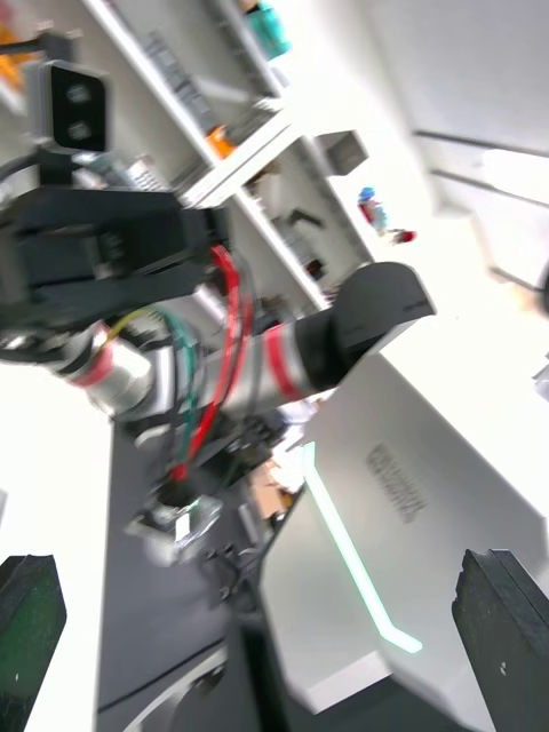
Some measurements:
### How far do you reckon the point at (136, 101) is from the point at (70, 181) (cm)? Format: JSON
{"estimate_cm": 271}

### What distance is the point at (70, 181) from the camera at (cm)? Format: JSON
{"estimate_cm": 26}

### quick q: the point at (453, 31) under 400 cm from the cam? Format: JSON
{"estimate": true}

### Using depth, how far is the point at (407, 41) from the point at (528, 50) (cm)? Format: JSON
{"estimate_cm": 83}

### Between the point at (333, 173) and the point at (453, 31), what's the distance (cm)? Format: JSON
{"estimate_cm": 87}

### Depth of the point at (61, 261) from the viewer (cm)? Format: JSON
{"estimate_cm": 21}

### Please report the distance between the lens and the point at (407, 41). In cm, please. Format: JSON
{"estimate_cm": 246}

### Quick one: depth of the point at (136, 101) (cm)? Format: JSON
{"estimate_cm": 250}

